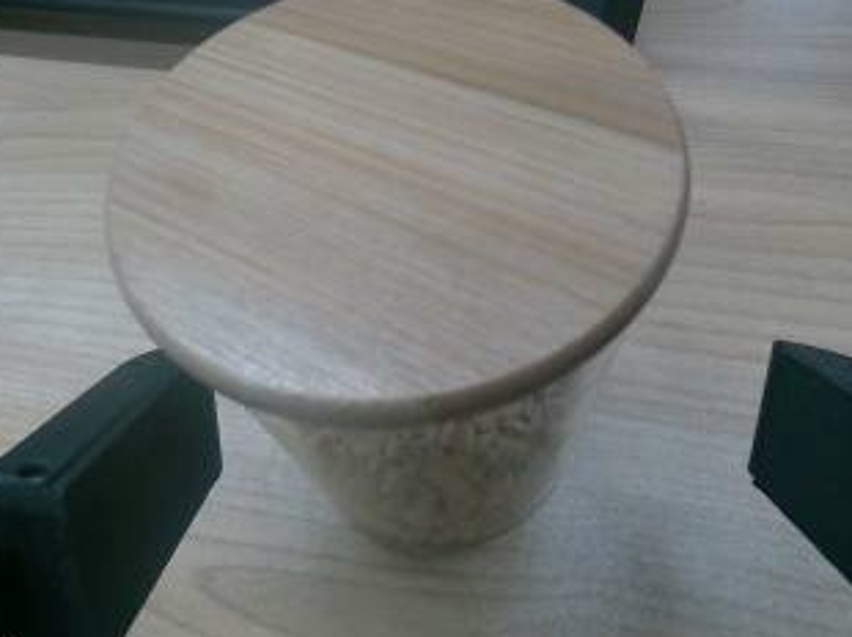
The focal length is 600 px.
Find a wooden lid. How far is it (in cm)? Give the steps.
Position in the image: (397, 188)
Edge pixels: (108, 210), (682, 210)
Apparent size = 682 - 108 = 574 px
Physical size ≈ 6.1 cm
Depth = focal length * physical size / apparent size = 600 * 6.1 / 574 = 6.4 cm
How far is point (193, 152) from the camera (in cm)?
6.8
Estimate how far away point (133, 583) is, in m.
0.068
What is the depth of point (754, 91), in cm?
18.6
